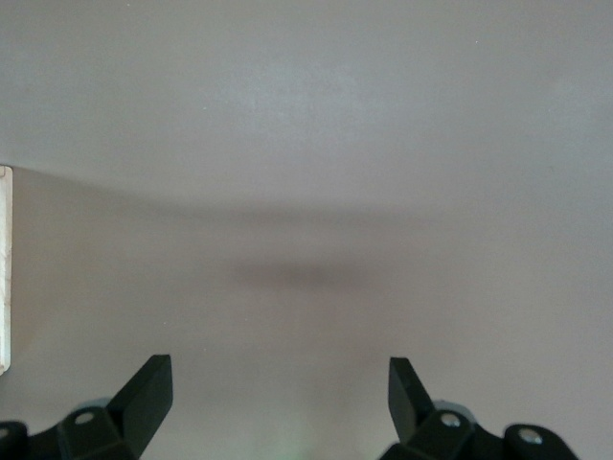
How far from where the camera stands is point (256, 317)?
598 mm

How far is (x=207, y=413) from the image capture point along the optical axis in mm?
685

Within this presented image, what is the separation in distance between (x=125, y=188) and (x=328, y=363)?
0.413 metres

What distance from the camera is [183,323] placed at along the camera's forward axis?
25.34 inches

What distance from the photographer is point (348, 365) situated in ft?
2.026

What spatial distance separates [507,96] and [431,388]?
0.489 meters

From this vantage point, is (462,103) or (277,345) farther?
(277,345)

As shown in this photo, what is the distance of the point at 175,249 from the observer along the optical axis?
60.9 cm

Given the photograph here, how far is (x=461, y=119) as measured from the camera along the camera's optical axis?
0.532 metres

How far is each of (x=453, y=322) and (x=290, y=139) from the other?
37.9cm

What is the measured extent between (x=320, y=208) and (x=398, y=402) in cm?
44.6

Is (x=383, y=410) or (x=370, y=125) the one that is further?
(x=383, y=410)

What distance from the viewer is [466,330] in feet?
1.989

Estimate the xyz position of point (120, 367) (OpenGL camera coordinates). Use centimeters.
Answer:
(-30.2, -22.1, -60.2)

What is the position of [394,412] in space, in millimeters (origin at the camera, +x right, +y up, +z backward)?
(30, -68, -141)

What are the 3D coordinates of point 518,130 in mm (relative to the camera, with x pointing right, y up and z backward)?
(307, 144, -569)

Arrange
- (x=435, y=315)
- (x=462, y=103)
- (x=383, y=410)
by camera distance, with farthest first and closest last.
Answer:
1. (x=383, y=410)
2. (x=435, y=315)
3. (x=462, y=103)

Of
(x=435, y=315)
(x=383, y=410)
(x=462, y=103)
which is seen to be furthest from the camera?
(x=383, y=410)

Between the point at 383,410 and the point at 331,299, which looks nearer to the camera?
the point at 331,299

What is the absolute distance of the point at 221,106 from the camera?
0.519 metres

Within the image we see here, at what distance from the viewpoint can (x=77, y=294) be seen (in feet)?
2.027

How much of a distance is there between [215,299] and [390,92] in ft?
1.352

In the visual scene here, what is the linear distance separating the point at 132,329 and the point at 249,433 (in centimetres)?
28.3
